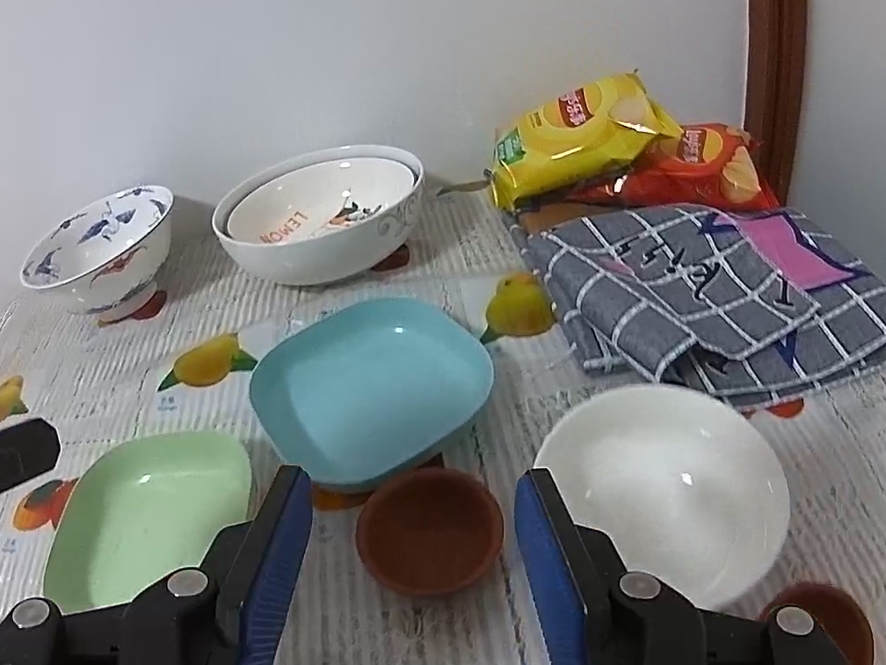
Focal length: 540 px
foreground pick, the white bowl @ (x=127, y=255) vs the brown bowl @ (x=429, y=533) = The brown bowl.
true width of the brown bowl @ (x=429, y=533) = 72 millimeters.
Distance (the brown bowl @ (x=429, y=533), the blue plate @ (x=375, y=385)) = 123 millimeters.
